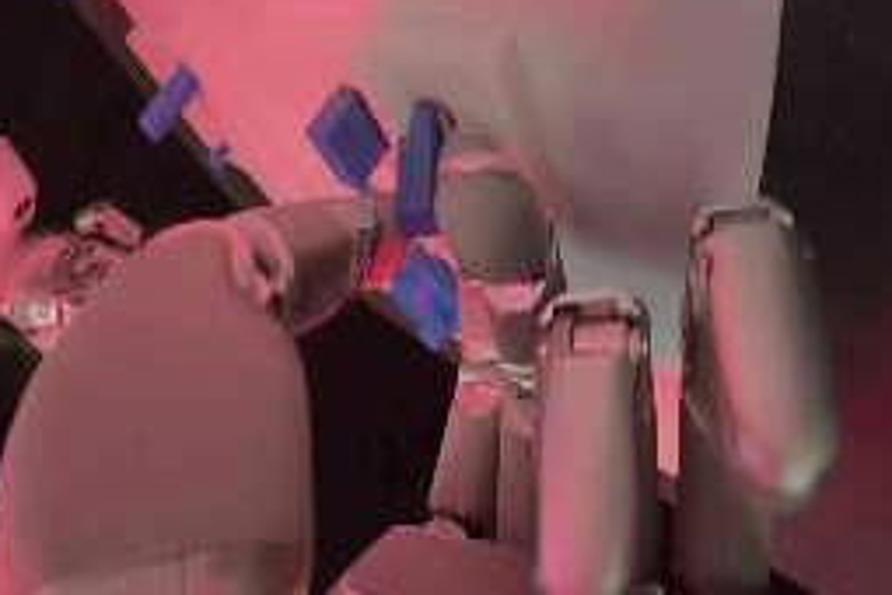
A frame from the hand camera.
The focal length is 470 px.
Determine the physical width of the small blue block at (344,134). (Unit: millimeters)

Something like 18 mm.

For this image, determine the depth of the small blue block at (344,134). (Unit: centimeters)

About 13.7 cm from the camera.

